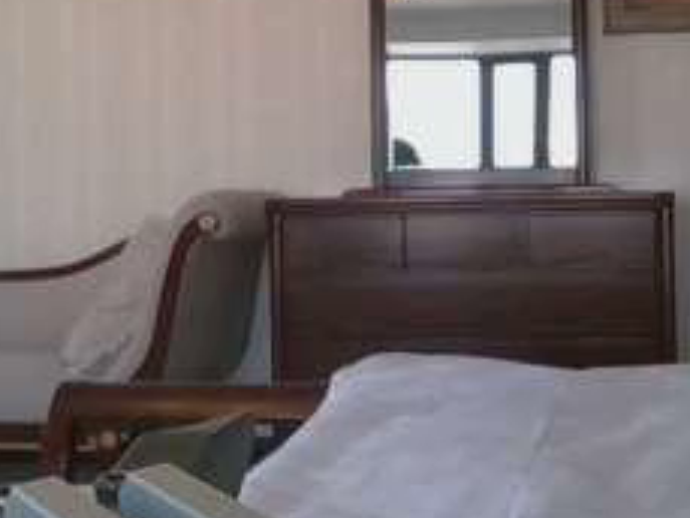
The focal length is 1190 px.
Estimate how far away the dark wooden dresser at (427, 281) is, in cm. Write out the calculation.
Physical size ≈ 112.9 cm
Endpoints: (272, 288), (673, 271)
Size in pixels = sqrt((673 - 272)^2 + (288 - 271)^2) = 401 px
Distance = focal length * physical size / size in pixels = 1190 * 112.9 / 401 = 335.0 cm
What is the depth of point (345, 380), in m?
1.722
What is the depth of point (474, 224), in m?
3.334
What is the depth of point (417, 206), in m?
3.355
